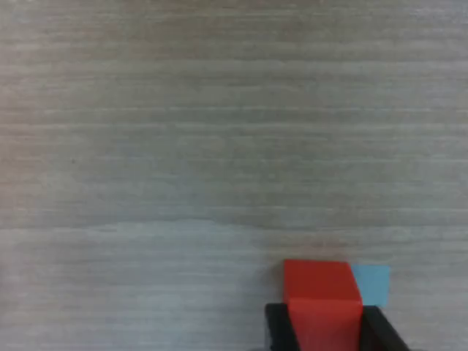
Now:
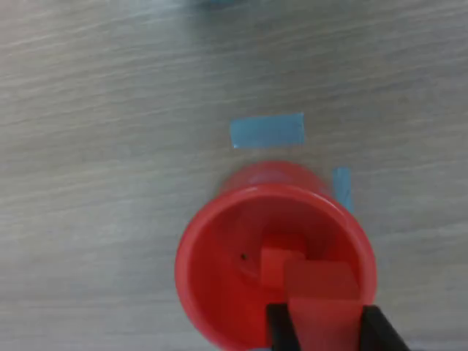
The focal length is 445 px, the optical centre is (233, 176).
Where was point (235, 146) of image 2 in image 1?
out of view
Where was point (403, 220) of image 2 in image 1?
[30, 211]
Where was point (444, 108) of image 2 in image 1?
[72, 30]
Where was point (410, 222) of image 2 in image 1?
[41, 215]
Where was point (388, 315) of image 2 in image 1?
out of view
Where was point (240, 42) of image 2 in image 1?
out of view
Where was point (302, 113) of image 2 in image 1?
out of view
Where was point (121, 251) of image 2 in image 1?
out of view
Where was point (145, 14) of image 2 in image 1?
out of view
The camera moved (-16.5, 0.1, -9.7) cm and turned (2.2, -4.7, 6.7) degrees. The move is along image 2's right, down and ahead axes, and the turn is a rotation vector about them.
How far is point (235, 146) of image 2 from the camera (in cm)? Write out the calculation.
Match in image 1: out of view, so can't triangulate
Depth ≈ 27.2 cm
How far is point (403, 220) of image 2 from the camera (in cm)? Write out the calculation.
Match in image 1: (30, 211)
Lens distortion: small
Without the rotation = (30, 211) rotated by (-2.2, 4.7, -6.7) degrees = (78, 248)
Shift in x = 78 - 403 = -325 px
Pixels from centre = 78 - 233 = -155 px
Depth = (focal length * move right - pixels from centre * move ahead) / shift = (445 * (-16.5) - (-155) * (-9.7)) / (-325) = (-7342.5 - 1503.5) / (-325) = -8846 / (-325) = 27.2 cm
